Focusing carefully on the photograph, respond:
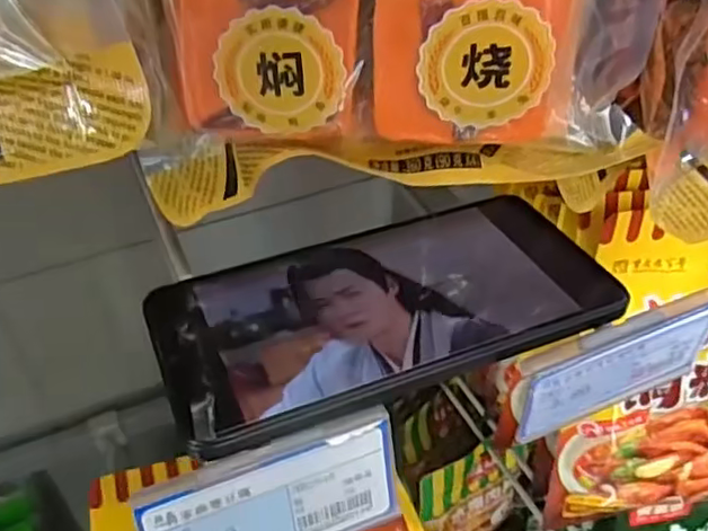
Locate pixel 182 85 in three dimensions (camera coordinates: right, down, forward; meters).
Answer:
(-0.055, -0.058, 0.214)

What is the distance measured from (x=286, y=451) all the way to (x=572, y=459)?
1.011 feet

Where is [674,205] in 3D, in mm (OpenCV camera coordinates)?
(122, -23, 264)

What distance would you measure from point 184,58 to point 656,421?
0.373 metres

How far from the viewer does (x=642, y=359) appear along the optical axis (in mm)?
254

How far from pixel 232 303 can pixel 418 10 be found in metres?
0.118

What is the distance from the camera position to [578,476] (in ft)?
1.525

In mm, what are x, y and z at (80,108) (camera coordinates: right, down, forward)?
(-49, -28, 120)

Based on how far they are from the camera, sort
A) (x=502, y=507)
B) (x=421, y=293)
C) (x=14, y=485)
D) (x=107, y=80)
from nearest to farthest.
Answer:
(x=107, y=80)
(x=421, y=293)
(x=14, y=485)
(x=502, y=507)

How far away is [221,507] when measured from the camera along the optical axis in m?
0.200

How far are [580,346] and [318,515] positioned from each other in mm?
105

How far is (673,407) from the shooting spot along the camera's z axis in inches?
17.14

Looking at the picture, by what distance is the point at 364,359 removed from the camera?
0.224m

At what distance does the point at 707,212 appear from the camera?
0.262 metres

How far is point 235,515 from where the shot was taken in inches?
8.04

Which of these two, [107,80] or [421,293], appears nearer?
[107,80]

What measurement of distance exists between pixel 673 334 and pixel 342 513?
0.446 feet

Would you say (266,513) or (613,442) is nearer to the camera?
(266,513)

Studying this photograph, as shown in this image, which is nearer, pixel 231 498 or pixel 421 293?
pixel 231 498

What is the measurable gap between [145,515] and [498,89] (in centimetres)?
16.1

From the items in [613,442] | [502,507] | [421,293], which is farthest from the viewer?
[502,507]

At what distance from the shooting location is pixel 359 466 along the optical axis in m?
0.217

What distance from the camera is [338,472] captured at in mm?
214
